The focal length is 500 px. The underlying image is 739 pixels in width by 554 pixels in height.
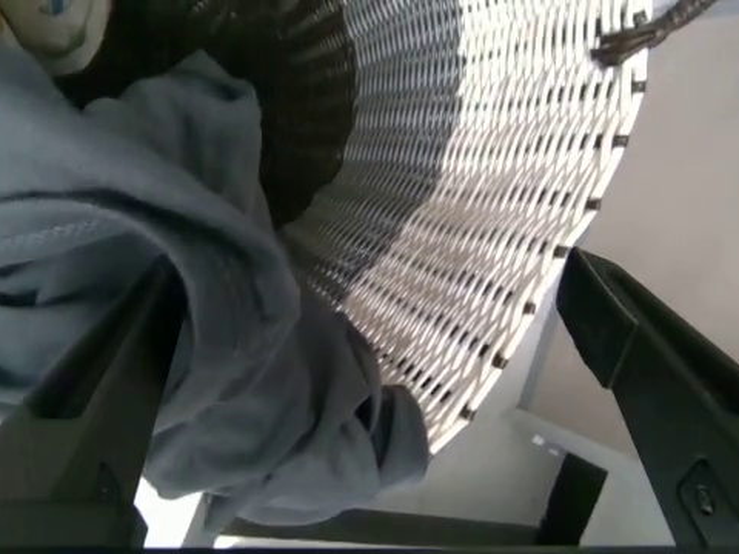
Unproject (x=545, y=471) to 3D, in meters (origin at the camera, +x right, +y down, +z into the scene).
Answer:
(0.362, 0.402, 1.045)

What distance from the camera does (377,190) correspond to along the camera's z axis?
434 mm

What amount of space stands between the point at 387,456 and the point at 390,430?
0.013m

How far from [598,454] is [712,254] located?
367 millimetres

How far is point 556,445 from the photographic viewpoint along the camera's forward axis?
0.911 m

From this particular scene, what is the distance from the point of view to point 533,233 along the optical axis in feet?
0.960

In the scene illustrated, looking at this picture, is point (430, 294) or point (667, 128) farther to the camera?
point (667, 128)

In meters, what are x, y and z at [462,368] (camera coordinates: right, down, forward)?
(0.051, 0.051, 0.282)

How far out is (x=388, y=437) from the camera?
9.88 inches

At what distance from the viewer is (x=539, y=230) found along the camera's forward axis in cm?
29.0

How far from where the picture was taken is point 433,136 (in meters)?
0.400

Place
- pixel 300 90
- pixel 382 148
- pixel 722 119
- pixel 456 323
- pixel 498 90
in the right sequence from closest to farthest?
pixel 456 323 < pixel 498 90 < pixel 382 148 < pixel 300 90 < pixel 722 119

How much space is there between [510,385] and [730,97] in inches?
23.49

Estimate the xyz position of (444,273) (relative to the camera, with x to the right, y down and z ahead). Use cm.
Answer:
(4.8, -0.3, 33.0)

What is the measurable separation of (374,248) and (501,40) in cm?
17.0

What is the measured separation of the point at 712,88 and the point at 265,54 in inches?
29.60

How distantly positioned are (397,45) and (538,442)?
0.847 metres

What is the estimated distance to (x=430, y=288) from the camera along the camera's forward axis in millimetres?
330

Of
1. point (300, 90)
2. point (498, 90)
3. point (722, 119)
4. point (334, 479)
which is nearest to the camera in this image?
point (334, 479)

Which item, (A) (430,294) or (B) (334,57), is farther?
(B) (334,57)

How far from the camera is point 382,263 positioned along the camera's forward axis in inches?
14.74

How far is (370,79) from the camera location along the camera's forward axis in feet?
1.527

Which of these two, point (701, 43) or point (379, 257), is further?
point (701, 43)
